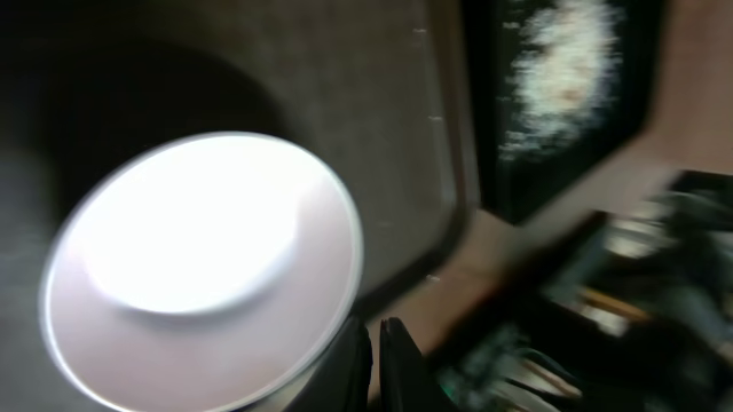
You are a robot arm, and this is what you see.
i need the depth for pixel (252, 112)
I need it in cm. roughly 18.1 cm
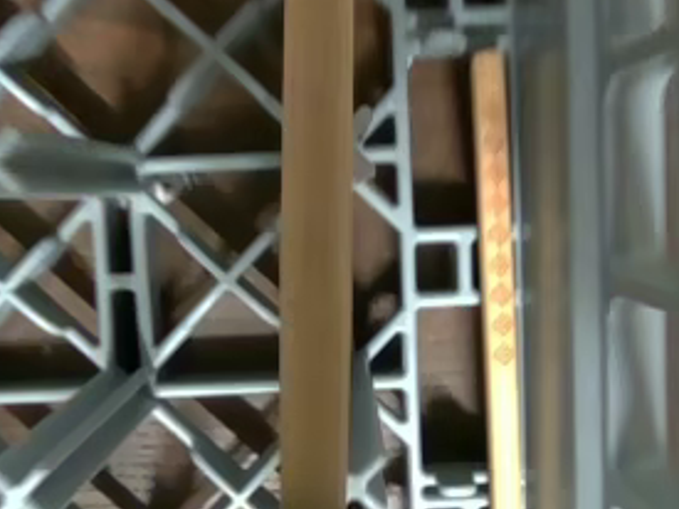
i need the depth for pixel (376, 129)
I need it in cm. roughly 20.0 cm
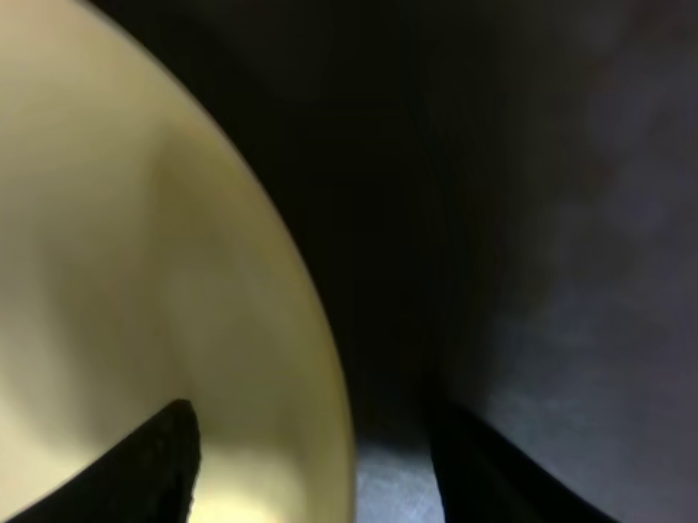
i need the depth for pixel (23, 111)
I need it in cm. roughly 9.1 cm
